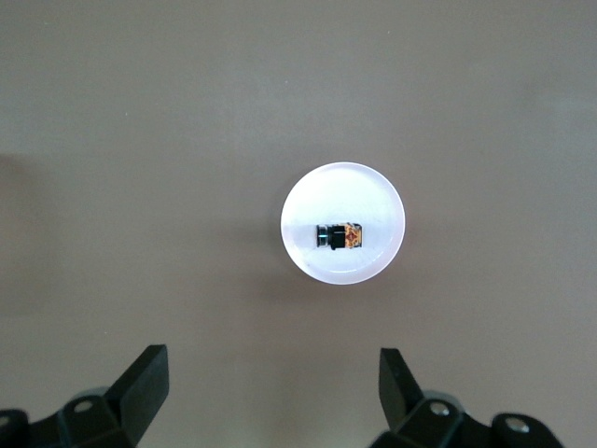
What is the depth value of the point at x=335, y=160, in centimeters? 53.8 centimeters
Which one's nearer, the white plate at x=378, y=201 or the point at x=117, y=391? the point at x=117, y=391
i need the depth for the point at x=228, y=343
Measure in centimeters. 58.0 centimeters
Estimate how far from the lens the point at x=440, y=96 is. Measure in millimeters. 523 millimeters
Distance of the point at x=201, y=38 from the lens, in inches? 20.1 inches
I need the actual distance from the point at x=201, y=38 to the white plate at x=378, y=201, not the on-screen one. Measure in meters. 0.345 meters
